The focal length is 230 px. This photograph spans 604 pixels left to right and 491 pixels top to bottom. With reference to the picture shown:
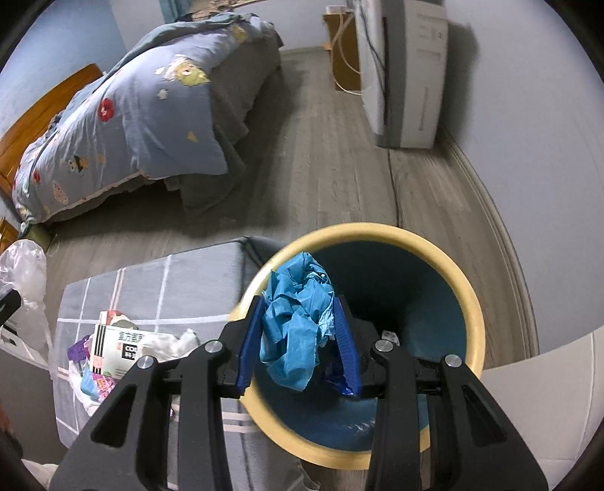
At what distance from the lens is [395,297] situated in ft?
1.07

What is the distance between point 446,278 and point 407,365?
0.20m

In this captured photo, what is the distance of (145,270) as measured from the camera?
1.063 feet

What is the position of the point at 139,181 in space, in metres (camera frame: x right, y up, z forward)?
(-0.531, 0.220, 0.620)

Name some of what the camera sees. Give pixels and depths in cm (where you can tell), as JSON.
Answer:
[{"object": "grey checked rug", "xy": [170, 287], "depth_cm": 29.8}, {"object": "cable", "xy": [393, 181]}, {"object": "crumpled blue sheet", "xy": [298, 325], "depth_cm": 10.9}]

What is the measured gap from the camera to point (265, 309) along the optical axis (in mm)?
116

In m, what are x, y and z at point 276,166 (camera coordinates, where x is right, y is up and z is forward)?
(-0.077, 0.279, 0.774)

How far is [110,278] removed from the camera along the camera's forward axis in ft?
1.08

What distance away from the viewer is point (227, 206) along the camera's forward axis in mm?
704

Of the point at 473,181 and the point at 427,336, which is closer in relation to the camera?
the point at 427,336

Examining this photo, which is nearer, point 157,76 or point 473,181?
point 157,76

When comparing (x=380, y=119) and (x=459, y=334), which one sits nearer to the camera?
(x=459, y=334)

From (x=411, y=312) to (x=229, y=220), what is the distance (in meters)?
0.55

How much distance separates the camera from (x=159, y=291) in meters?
0.30

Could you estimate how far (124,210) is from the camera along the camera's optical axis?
833mm

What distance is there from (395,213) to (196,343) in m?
0.56

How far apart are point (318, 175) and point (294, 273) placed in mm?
634

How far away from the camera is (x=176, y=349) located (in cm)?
22.7
